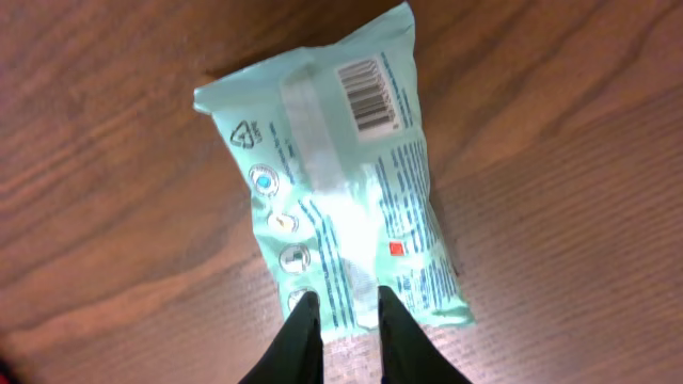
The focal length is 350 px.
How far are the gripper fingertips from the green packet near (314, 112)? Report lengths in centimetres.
It measures 6.7 cm.
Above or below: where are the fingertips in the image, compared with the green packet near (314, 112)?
In the image, the fingertips are below the green packet near (314, 112).
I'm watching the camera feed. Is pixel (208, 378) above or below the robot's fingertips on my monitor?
Pixel (208, 378) appears below the robot's fingertips in the picture.
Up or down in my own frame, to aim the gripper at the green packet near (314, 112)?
You'd move up.
